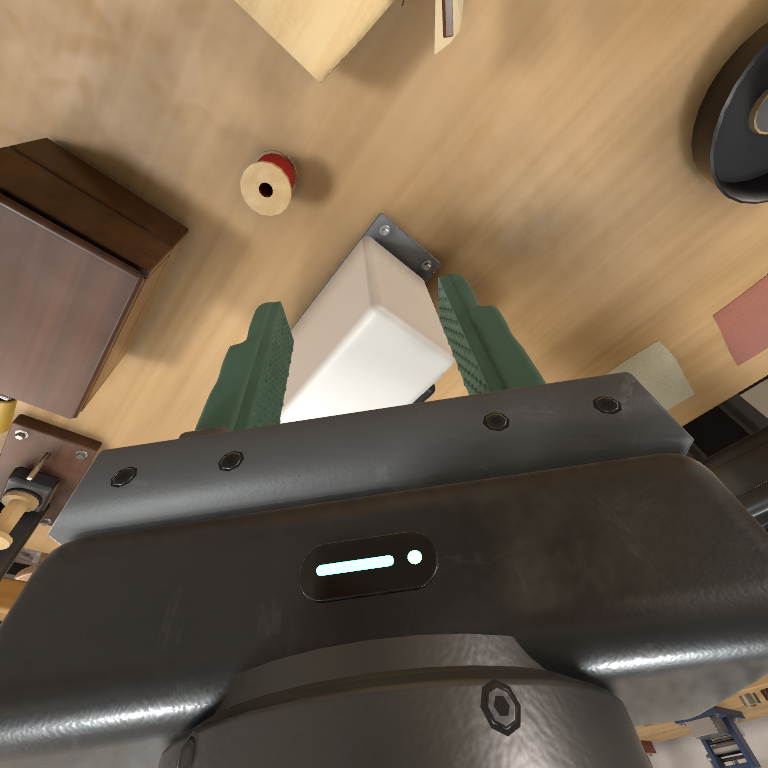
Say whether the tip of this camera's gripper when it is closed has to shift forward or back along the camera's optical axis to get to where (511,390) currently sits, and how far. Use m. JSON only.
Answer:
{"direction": "back", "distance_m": 0.082}

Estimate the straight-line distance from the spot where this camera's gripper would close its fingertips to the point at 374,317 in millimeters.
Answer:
66

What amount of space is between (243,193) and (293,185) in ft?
0.15

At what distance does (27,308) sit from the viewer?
241 mm

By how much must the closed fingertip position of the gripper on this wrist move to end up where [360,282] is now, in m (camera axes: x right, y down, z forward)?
(-0.007, -0.038, 0.103)

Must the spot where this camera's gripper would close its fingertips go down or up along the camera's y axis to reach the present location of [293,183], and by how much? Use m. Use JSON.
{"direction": "up", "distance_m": 0.115}

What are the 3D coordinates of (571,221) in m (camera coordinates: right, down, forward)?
(0.160, -0.139, 0.331)

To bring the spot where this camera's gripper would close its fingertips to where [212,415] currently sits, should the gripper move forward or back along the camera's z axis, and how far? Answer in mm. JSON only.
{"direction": "back", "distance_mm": 57}

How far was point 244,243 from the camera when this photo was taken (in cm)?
31.9

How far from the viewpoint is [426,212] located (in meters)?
0.32

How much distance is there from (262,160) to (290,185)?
26mm

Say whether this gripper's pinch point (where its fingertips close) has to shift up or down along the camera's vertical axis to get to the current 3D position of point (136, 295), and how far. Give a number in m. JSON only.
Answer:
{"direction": "up", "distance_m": 0.025}

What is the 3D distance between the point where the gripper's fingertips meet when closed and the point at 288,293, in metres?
0.21

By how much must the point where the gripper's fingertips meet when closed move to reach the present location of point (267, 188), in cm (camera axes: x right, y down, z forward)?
(-7.2, -10.5, 10.9)

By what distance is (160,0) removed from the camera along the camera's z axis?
22.9 centimetres

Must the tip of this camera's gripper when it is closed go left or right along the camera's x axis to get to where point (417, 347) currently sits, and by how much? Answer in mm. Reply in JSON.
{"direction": "right", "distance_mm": 30}

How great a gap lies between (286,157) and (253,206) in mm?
54

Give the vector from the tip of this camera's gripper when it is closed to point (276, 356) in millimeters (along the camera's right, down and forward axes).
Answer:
(-29, 21, -26)

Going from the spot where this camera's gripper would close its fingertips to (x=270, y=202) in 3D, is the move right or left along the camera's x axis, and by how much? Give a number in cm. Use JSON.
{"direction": "left", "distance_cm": 6.6}

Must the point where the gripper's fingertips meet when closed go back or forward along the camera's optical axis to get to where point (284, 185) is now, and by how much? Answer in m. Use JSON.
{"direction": "forward", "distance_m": 0.090}
